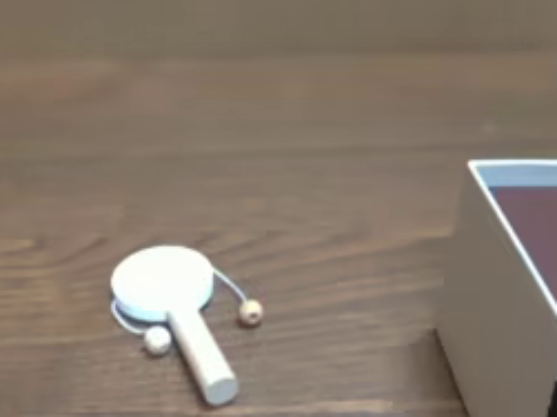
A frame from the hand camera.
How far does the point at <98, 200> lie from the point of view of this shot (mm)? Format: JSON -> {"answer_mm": 424}
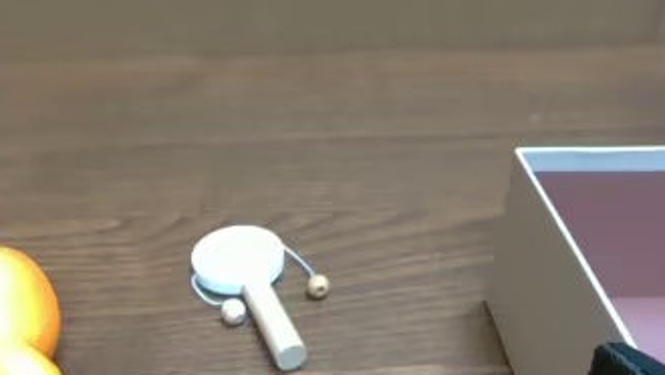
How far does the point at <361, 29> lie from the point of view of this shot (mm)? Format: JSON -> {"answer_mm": 604}
